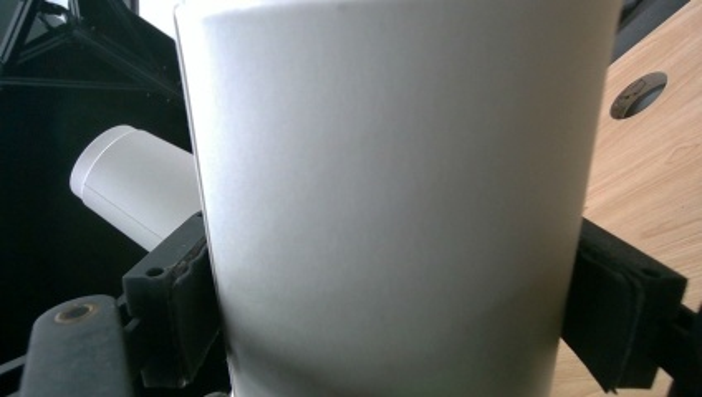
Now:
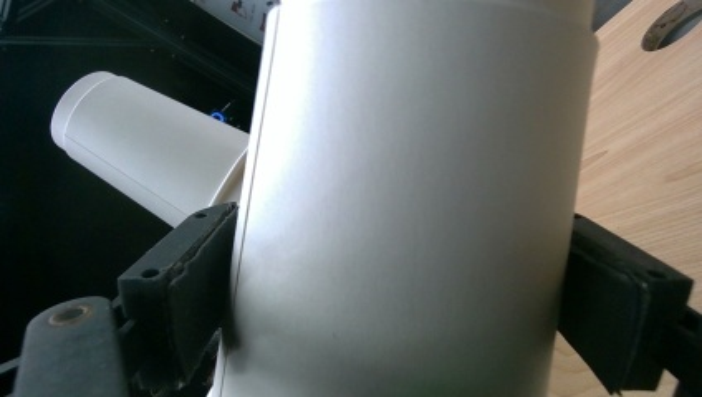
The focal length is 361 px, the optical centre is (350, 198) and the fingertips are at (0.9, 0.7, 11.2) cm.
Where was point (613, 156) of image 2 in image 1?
[593, 212]
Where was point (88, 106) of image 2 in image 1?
[109, 158]
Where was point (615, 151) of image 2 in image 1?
[594, 207]
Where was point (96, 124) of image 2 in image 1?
[115, 174]
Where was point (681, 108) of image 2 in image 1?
[650, 171]
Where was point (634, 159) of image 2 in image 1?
[612, 216]
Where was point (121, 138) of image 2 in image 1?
[138, 188]
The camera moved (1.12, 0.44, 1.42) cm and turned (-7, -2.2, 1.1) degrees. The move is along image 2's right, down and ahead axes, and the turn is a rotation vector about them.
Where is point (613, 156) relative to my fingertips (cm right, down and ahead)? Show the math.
Same point in image 1: (593, 212)
Lens distortion: small
With the camera's turn undone = (593, 212) rotated by (7, 2.2, -1.1) degrees = (614, 163)
Parallax in y = 163 - 156 = 7 px, too small to triangulate
Depth: about 27.6 cm
Right of the camera: about 20.3 cm
Down from the camera: about -3.2 cm
Offset = (right, down, depth) - fingertips = (20.3, -3.2, 27.6) - (0.9, 0.7, 11.2) = (19.4, -3.9, 16.4) cm
Is that point where the fingertips would close? no
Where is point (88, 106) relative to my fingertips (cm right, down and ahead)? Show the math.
Same point in image 1: (109, 158)
Lens distortion: small
With the camera's turn undone = (109, 158) rotated by (7, 2.2, -1.1) degrees = (123, 119)
Parallax in x = 123 - 88 = 35 px
Pixels from centre = 123 - 350 = -227 px
Depth = (focal length * move right - pixels from centre * move ahead) / parallax = (361 * 1.12 - (-227) * 1.42) / 35 = (404.32 - (-322.34)) / 35 = 726.66 / 35 = 20.8 cm
Right of the camera: about -15.3 cm
Down from the camera: about -5.3 cm
Offset = (right, down, depth) - fingertips = (-15.3, -5.3, 20.8) - (0.9, 0.7, 11.2) = (-16.2, -6.0, 9.6) cm
Is that point where the fingertips would close? no
